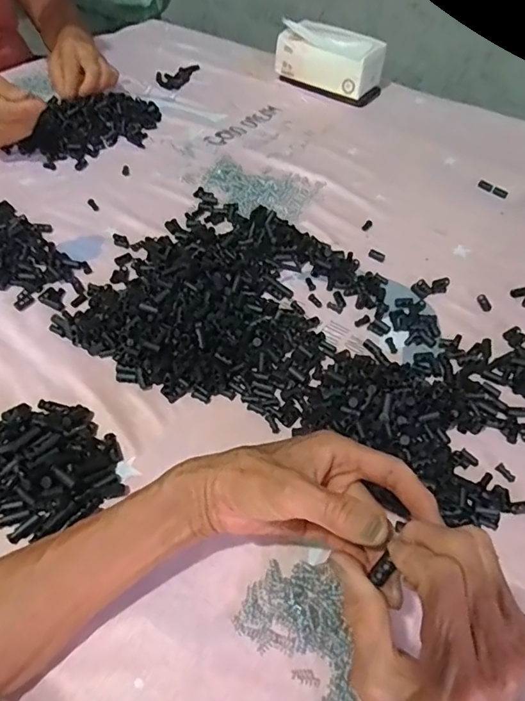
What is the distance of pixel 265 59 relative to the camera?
3.121ft

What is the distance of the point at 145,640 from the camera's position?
0.323 metres

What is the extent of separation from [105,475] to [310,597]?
6.96 inches

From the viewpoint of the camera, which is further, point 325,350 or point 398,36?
point 398,36

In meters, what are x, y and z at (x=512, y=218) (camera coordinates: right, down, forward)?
(0.321, -0.170, 0.641)

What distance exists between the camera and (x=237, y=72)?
91.4 cm

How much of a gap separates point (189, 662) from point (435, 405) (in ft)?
0.892

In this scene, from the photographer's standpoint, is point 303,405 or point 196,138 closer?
point 303,405

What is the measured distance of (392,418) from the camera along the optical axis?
16.56 inches

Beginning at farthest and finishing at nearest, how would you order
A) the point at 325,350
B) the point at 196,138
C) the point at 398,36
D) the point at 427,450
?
the point at 398,36 → the point at 196,138 → the point at 325,350 → the point at 427,450

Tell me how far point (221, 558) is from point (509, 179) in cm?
63.6

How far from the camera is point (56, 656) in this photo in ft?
1.014

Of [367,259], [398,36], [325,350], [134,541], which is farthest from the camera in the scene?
[398,36]

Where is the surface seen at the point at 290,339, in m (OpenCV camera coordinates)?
(0.027, -0.011, 0.485)

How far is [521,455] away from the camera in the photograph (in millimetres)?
427

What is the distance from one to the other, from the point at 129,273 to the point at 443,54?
0.910 m

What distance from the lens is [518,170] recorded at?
71.2 cm

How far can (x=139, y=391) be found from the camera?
44.2cm

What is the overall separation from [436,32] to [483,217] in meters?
0.636

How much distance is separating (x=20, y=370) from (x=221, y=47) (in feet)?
2.695

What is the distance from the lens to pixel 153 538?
30.4 centimetres

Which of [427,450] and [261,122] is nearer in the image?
[427,450]

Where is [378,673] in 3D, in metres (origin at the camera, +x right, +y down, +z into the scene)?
(0.055, 0.151, 0.234)
